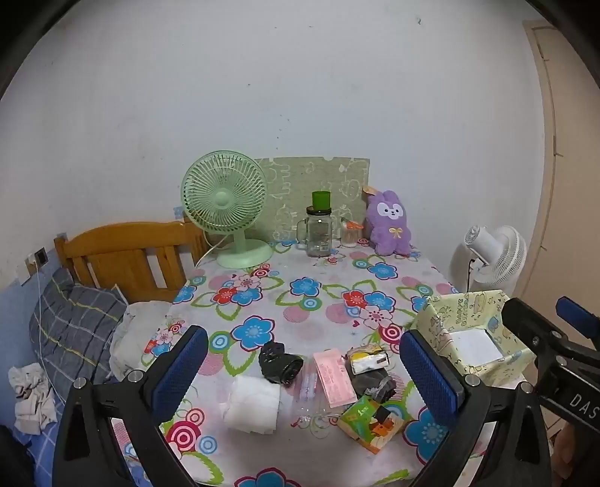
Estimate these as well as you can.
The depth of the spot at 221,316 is 45.3 centimeters.
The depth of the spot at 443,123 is 61.8 centimeters.
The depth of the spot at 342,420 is 23.6 centimeters.
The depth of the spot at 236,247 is 67.7 centimeters.
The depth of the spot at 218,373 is 32.7 centimeters.
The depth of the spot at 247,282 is 57.0 centimeters.
